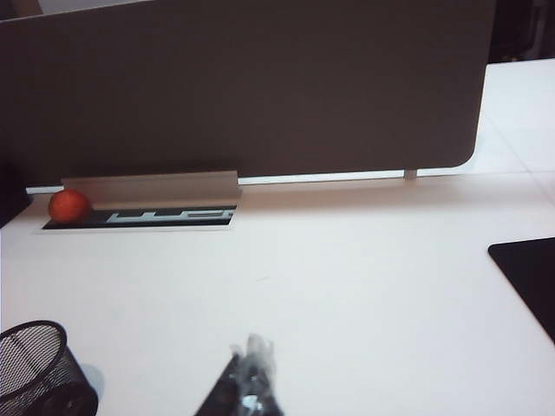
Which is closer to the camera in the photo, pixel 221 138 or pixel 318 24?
pixel 318 24

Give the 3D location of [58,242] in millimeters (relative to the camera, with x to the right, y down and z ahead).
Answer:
(-400, 64, 708)

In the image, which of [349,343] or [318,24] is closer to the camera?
[349,343]

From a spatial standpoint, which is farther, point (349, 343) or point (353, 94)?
point (353, 94)

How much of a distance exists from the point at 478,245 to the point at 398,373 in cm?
24.6

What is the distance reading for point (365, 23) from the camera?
0.587 metres

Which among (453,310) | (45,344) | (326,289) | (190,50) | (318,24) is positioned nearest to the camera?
(45,344)

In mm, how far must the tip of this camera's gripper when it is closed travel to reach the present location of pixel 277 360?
370

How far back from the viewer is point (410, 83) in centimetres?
62.7

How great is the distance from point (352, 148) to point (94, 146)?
50.3 cm

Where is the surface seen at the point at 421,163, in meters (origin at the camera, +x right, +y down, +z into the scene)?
(0.247, -0.077, 0.705)

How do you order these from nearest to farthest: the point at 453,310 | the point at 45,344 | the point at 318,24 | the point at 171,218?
the point at 45,344 < the point at 453,310 < the point at 318,24 < the point at 171,218

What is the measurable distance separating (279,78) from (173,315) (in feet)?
1.326

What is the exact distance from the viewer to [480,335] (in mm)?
434

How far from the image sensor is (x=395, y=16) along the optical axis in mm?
576

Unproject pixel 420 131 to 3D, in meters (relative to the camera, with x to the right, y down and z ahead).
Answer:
(0.234, -0.128, 0.672)

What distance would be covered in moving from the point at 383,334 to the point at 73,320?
1.335 feet

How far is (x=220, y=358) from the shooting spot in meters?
0.453

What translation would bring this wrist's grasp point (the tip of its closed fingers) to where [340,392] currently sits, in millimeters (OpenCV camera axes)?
(67, 150, 304)

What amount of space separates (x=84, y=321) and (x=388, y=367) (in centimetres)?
39.2

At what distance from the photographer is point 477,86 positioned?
617 mm

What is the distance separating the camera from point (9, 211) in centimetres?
80.4

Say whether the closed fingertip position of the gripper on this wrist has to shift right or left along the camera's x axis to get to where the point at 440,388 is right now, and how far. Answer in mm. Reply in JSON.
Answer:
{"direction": "right", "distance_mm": 164}

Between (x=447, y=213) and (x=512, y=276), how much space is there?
157 mm

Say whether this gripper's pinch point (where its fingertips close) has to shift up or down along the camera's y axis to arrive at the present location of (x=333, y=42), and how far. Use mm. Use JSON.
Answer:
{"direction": "up", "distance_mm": 289}

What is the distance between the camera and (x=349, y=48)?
0.610 m

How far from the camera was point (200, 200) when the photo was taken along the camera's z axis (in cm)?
76.8
